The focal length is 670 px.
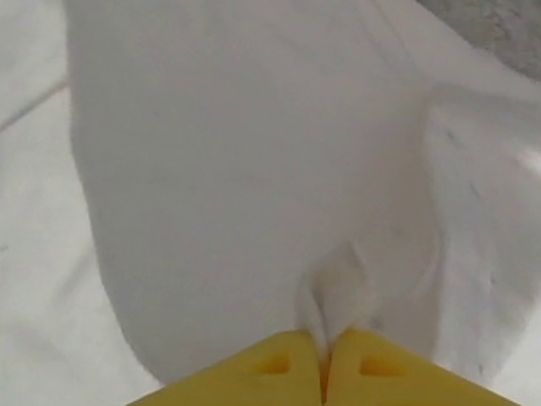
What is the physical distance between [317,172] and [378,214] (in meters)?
0.033

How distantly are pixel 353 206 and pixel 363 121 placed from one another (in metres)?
0.035

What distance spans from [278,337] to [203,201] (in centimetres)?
18.1

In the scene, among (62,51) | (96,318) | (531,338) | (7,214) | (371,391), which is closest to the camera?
(371,391)

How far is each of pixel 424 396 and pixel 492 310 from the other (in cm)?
24.6

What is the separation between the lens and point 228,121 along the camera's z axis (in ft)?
0.848

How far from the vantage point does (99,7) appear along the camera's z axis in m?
0.239

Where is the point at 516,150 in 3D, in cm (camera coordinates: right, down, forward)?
(10.4, -2.2, 27.6)

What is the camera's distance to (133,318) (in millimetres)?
286

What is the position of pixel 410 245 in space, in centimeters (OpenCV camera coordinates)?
(6.0, 1.8, 28.5)

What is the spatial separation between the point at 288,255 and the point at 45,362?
11.1 cm

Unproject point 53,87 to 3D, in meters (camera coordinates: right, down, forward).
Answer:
(-0.080, -0.043, 0.250)

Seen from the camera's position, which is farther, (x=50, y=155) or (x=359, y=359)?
(x=50, y=155)

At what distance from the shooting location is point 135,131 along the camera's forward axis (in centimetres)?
25.8

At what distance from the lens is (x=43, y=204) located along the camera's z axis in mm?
266

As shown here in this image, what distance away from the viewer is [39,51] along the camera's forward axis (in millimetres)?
245

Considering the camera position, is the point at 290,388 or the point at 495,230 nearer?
the point at 290,388

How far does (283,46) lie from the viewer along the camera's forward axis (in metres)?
0.250

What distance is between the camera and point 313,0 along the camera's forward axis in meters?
0.246

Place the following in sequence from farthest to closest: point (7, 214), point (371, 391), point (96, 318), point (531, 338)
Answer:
point (531, 338) > point (96, 318) > point (7, 214) > point (371, 391)

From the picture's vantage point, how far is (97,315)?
0.286m

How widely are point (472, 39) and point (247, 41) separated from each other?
0.306 ft

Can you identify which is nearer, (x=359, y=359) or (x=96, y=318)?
(x=359, y=359)
